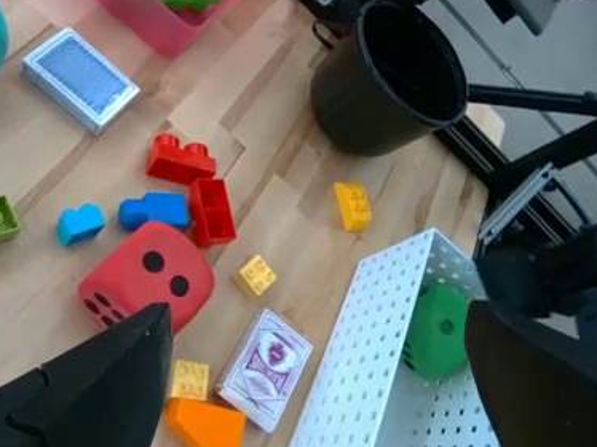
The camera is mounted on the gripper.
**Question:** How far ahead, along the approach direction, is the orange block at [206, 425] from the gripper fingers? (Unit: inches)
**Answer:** 10.0 in

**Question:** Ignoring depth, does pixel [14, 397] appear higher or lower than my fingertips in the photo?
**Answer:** lower

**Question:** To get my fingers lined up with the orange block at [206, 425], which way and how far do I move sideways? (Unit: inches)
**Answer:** 2.8 in to the left

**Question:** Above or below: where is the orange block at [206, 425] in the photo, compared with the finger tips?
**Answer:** below

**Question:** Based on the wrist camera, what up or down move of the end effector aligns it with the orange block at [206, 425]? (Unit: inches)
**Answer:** 9.6 in down

